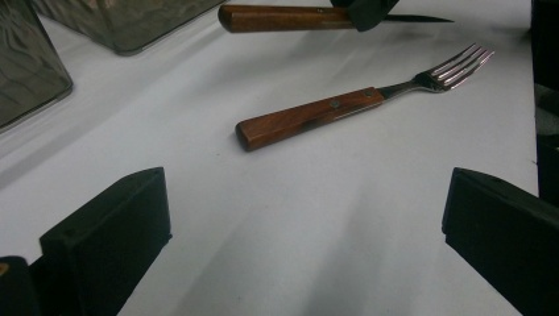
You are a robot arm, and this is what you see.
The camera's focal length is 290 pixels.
[request] What's the straight distance from the spot at pixel [336, 54] over to the spot at pixel [162, 210] (mm)? Roughly is fine.
[reply] 190
[request] What depth does the camera see the spot at pixel [336, 54] at (mm)? Roughly is fine.
[reply] 226
[request] What's the distance to the spot at pixel [17, 292] from the camera position (mm)? Roughly is fine.
[reply] 44
[request] Compare the depth of the spot at pixel [162, 210] and the spot at pixel [314, 86]. Which is farther?
[reply] spot at pixel [314, 86]
